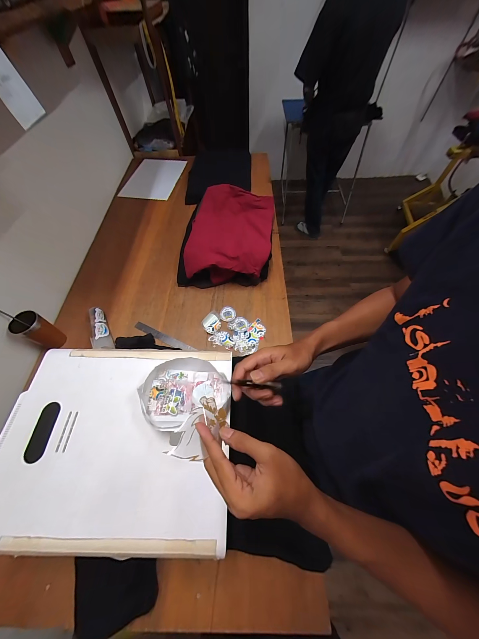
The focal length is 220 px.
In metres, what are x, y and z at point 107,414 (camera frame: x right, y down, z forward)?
(-0.309, 0.224, 0.521)

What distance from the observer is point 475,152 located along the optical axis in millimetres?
1399

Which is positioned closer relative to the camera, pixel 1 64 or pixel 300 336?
pixel 1 64

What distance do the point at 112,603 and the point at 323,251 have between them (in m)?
2.302

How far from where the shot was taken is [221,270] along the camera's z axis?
83.6 cm

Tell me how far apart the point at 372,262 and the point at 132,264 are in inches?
78.21

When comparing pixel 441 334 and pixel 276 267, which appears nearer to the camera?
pixel 441 334

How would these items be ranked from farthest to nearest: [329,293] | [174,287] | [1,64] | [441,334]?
[329,293] > [174,287] > [1,64] > [441,334]

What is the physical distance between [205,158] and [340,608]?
2443mm

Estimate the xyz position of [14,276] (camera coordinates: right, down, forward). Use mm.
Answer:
(-1012, -195, 1000)

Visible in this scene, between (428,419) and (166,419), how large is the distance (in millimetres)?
468

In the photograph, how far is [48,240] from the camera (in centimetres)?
107.2

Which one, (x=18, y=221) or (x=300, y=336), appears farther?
(x=300, y=336)

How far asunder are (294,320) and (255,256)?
94.6cm

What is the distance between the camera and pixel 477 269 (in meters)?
0.215

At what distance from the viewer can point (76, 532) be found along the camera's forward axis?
1.372ft

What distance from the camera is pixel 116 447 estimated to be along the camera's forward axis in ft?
1.594

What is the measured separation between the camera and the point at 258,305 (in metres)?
0.865

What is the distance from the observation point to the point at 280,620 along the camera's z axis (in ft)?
1.536

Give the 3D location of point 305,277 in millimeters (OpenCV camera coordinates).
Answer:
(579, -370, 1939)

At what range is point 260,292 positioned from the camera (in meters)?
0.896

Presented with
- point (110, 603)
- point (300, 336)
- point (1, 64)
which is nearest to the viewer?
point (1, 64)

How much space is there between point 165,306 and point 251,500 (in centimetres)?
74.4
